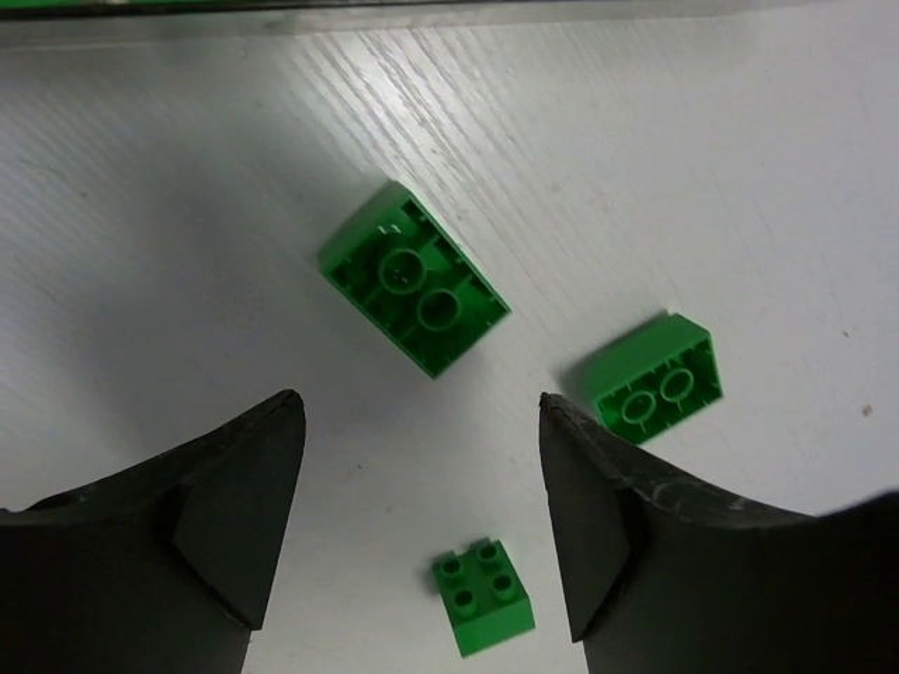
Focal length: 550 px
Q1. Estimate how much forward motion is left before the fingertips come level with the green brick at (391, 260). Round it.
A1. 3 cm.

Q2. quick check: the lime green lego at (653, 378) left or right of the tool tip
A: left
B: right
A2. B

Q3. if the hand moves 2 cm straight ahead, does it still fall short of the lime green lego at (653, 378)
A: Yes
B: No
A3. A

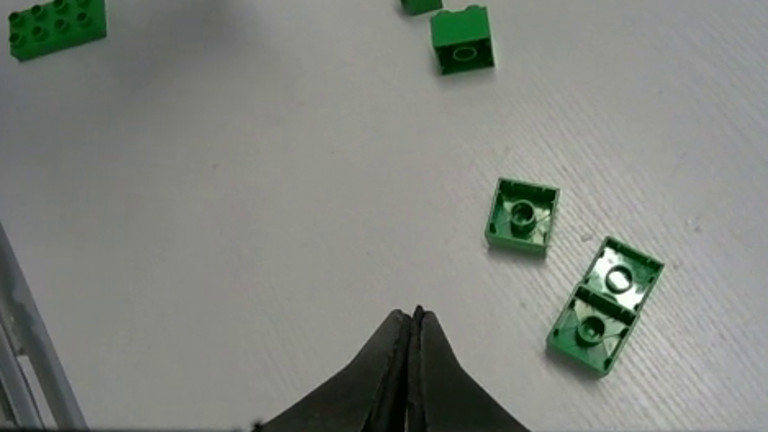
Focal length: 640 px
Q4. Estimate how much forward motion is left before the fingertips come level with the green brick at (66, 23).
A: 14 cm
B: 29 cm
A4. B

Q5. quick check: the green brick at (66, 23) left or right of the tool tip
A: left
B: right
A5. A

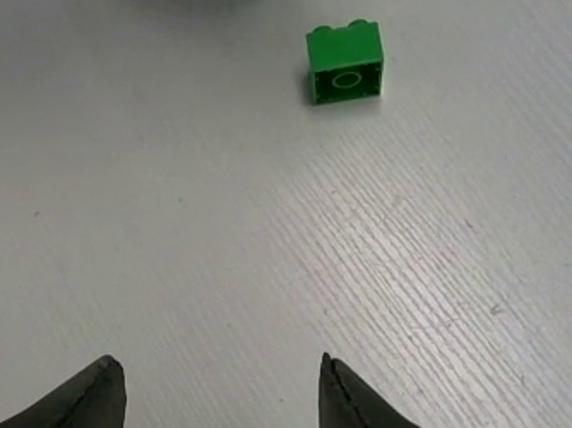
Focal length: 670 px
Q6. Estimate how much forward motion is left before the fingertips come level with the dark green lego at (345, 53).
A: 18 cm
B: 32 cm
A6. A

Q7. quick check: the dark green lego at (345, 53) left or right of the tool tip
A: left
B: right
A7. B

